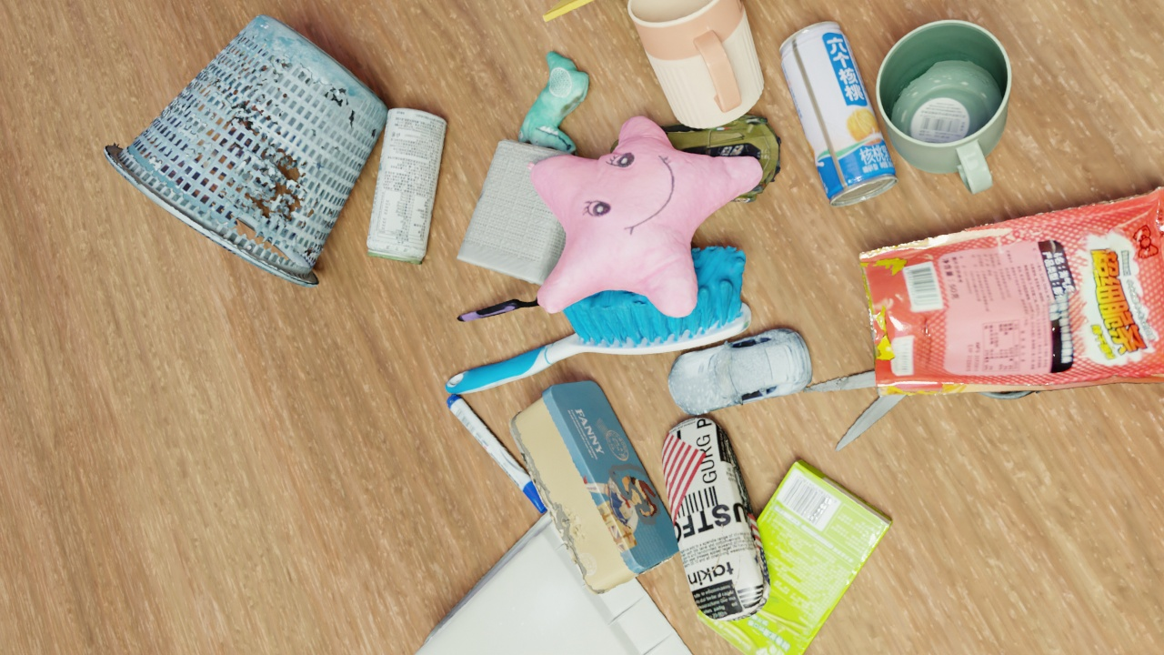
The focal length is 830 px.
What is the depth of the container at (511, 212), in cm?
74.4
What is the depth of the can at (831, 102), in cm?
65.0
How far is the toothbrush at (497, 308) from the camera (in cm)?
74.7
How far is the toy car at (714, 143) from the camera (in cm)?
70.9
